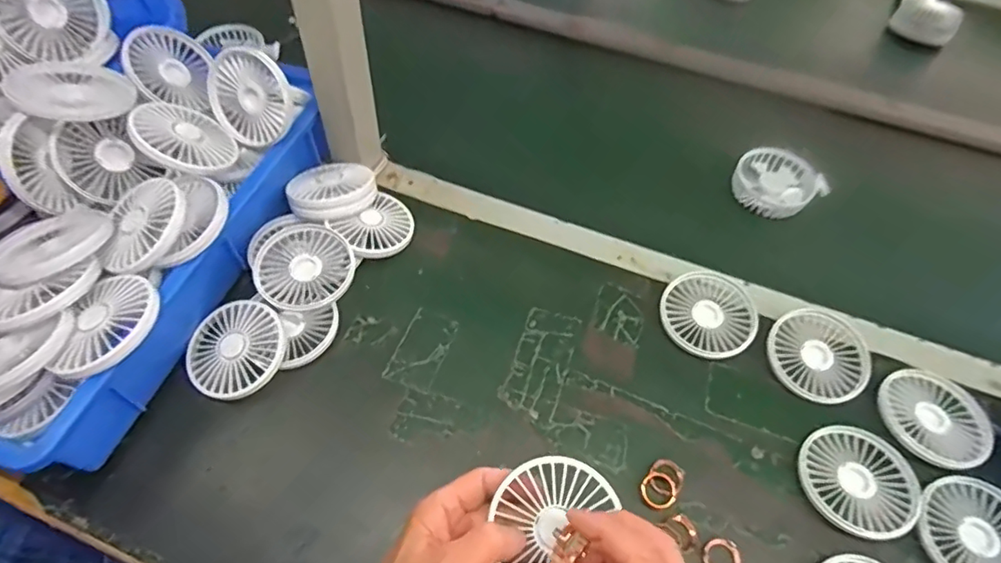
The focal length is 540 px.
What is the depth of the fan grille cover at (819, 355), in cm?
50.1
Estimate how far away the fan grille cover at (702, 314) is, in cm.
52.5
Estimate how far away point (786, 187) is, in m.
0.629
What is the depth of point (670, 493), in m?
0.433
